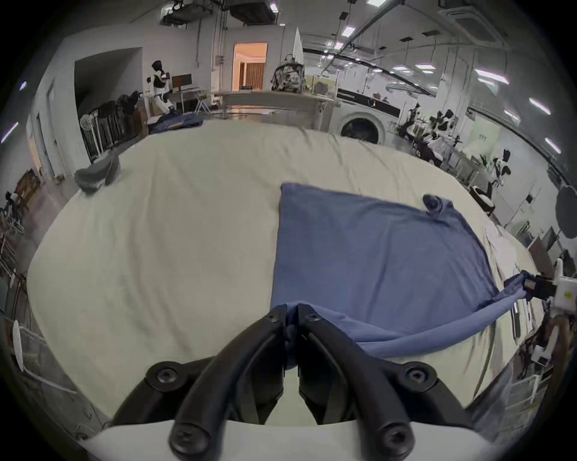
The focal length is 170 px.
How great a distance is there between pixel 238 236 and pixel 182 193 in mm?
182

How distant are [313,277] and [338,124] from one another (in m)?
1.394

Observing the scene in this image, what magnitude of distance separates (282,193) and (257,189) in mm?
57

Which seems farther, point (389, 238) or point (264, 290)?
point (389, 238)

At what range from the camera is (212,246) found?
0.255 metres

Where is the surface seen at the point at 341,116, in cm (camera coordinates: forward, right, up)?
(114.0, 42.8, 93.0)

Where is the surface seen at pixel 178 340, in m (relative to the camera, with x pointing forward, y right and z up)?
(0.156, -0.137, -0.137)

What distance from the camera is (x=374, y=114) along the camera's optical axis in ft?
3.512

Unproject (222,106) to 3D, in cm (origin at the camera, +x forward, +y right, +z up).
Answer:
(110.8, -54.9, 103.6)

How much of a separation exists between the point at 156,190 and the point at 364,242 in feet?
1.554

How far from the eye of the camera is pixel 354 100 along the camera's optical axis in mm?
1020

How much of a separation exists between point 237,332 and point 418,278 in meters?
0.329

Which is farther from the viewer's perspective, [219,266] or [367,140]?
[367,140]

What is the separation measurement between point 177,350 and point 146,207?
0.294m

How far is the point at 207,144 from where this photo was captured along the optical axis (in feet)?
1.691

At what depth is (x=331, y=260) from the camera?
10.76 inches

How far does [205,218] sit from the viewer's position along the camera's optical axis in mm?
292

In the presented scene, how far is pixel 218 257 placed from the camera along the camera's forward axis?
0.245 m

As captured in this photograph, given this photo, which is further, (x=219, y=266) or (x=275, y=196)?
(x=275, y=196)

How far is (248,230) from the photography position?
0.948 feet

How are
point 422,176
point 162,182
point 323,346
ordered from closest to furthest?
1. point 323,346
2. point 162,182
3. point 422,176

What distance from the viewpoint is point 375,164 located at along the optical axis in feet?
1.883

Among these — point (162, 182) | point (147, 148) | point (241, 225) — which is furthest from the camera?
point (147, 148)
